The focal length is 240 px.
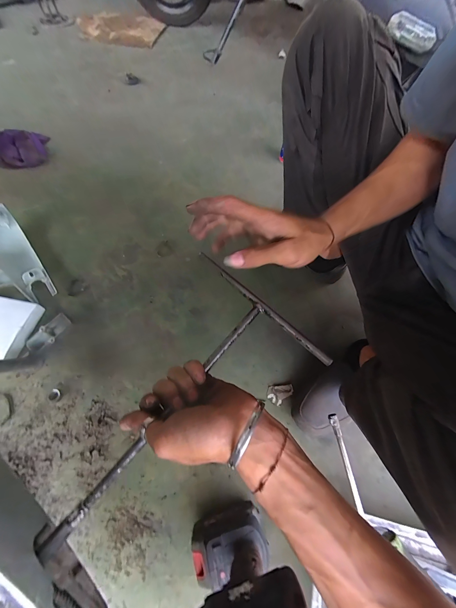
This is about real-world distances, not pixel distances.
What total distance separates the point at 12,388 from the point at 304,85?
778 mm

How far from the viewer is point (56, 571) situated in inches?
8.29

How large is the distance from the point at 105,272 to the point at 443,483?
713 millimetres

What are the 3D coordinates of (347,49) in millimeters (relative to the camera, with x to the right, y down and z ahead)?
(159, -339, 316)

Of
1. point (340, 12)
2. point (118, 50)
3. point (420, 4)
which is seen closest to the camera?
point (340, 12)

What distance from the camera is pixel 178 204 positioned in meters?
0.750

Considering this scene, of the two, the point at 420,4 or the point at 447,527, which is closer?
the point at 447,527

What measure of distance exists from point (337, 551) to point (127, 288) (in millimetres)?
592

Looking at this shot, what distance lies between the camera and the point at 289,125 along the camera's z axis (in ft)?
1.403

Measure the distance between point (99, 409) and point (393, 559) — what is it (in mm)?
499

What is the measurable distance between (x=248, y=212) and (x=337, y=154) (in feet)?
0.864

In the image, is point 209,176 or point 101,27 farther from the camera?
point 101,27

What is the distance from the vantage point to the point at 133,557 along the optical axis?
39.9 centimetres

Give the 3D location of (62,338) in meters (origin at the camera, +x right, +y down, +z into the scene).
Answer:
(-0.371, 0.077, 0.533)

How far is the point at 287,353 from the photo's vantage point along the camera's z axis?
554 mm

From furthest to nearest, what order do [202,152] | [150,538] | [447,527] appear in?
[202,152] → [150,538] → [447,527]

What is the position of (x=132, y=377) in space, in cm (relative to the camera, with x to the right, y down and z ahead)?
(-21.2, 16.1, 53.0)

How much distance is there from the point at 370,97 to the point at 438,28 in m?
0.555

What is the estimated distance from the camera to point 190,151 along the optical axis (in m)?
0.928

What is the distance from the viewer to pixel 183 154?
0.921 m

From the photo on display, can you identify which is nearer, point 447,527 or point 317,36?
point 447,527

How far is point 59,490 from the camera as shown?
0.436 metres

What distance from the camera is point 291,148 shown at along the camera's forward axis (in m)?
0.457
